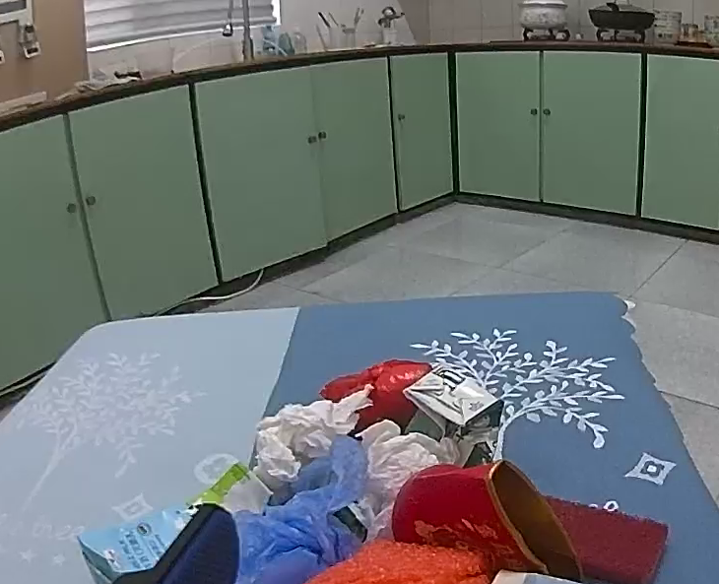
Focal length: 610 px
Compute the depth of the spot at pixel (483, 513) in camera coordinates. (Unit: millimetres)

236 millimetres

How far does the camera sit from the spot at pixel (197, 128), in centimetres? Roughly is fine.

184 centimetres

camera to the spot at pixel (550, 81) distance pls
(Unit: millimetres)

2335 millimetres

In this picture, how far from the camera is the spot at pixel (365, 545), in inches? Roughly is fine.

10 inches

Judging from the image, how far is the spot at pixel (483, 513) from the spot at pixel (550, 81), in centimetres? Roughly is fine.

243 centimetres

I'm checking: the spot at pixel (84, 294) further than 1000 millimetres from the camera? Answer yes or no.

yes

